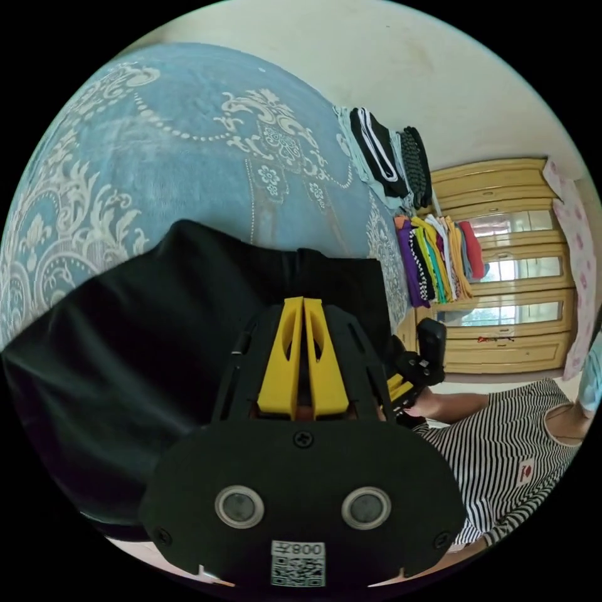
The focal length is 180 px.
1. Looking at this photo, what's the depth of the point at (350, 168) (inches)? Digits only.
22.7
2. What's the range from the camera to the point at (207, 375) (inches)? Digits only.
7.9
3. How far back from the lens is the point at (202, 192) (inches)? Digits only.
8.5
